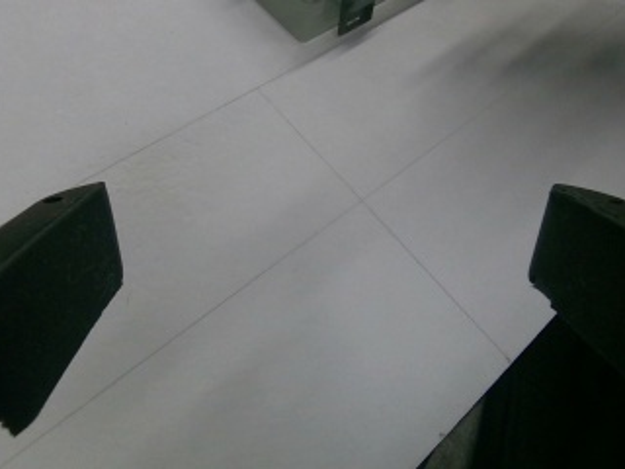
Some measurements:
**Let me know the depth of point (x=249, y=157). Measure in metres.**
0.229 metres

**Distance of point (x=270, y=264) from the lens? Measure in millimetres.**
206 millimetres

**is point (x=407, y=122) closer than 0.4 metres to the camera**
yes

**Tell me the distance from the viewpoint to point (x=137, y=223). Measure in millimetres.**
204 millimetres

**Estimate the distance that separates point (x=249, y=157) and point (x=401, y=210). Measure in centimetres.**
8.7 centimetres

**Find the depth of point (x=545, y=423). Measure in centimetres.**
20.2 centimetres

